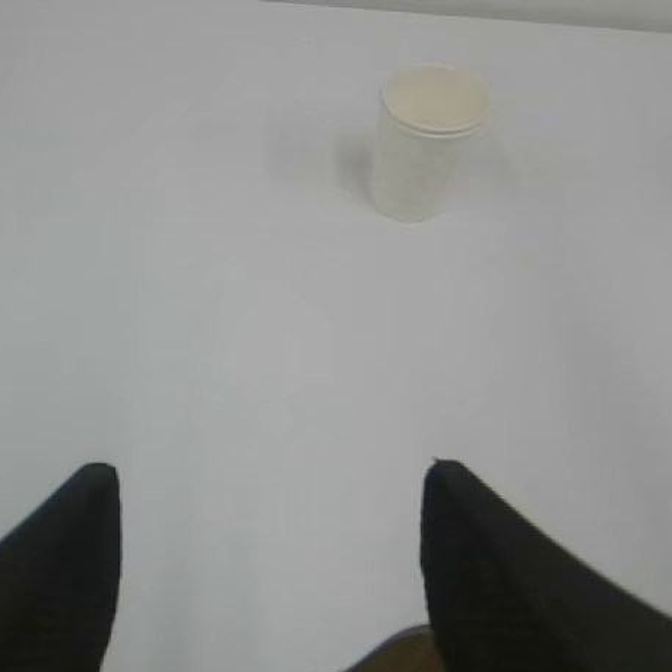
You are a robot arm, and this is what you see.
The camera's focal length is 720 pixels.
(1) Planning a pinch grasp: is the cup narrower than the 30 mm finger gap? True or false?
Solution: False
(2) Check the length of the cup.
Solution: ~105 mm
